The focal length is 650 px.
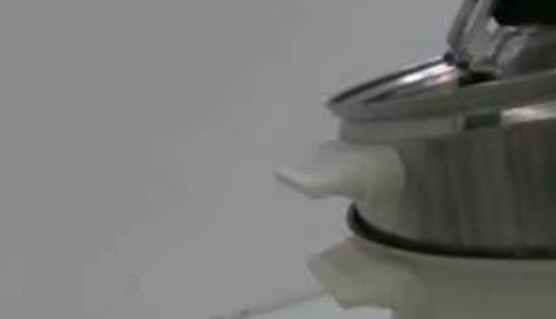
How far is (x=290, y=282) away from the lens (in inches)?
27.48

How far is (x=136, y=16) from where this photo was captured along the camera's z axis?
2.115 feet

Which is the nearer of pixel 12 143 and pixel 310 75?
pixel 12 143

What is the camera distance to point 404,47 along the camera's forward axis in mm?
698

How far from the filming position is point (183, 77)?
0.659 meters

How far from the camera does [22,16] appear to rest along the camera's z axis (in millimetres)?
623

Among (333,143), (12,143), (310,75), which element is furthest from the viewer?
(310,75)

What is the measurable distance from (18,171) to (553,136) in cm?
52.2

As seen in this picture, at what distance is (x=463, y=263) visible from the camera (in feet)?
0.969

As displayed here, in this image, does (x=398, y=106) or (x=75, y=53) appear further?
(x=75, y=53)

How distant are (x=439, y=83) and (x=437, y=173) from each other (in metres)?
0.184

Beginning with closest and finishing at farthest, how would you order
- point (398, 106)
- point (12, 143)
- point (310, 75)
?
point (398, 106), point (12, 143), point (310, 75)

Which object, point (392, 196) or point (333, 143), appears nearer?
point (392, 196)

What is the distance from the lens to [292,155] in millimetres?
687

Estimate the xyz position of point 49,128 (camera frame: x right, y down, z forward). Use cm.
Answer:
(-23.3, -3.4, 63.8)

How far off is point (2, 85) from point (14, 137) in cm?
5.4

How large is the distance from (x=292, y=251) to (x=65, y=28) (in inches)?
12.92

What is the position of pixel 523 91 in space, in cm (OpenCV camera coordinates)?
(9.0, -2.5, 26.9)

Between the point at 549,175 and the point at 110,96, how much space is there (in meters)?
0.470

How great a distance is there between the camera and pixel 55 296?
0.654 m

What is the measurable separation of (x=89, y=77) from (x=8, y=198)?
152 mm

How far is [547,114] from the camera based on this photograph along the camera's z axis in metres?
0.265

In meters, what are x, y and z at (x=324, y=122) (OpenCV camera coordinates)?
(0.043, -0.037, 0.690)
